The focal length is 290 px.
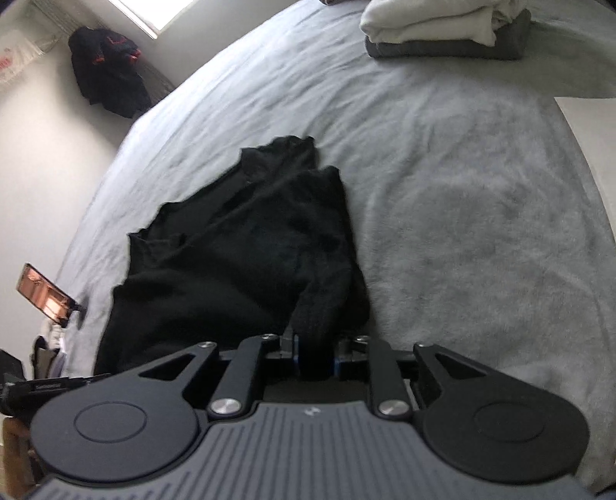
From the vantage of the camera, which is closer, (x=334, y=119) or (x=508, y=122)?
(x=508, y=122)

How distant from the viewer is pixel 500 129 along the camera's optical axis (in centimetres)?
15.6

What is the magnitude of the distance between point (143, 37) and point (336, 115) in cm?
283.2

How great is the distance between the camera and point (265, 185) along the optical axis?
26.5 cm

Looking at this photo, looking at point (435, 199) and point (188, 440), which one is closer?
point (188, 440)

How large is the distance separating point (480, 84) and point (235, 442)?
0.287 m

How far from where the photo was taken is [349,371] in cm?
8.7

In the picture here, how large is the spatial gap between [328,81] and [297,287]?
0.306m

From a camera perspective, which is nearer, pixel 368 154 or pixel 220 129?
pixel 368 154

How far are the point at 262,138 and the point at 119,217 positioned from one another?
0.505m

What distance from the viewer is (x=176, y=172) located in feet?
1.593

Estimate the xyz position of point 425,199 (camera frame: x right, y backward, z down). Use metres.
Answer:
(0.073, -0.169, -0.035)

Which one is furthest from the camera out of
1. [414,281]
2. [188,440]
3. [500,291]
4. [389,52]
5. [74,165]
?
[74,165]

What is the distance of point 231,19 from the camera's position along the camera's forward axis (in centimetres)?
172.8

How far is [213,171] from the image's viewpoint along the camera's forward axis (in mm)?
377

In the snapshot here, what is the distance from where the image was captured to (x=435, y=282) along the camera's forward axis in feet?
0.469

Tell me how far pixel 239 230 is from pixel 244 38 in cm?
134.5

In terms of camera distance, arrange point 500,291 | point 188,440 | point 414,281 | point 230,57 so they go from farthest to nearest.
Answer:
point 230,57
point 414,281
point 500,291
point 188,440

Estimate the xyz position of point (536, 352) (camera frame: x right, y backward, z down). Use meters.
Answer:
(0.103, -0.095, 0.045)

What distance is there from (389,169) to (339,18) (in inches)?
21.66

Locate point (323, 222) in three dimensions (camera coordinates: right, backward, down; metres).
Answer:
(0.007, -0.171, -0.020)

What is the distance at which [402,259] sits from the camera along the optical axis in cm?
16.1

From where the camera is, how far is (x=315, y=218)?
17.3cm
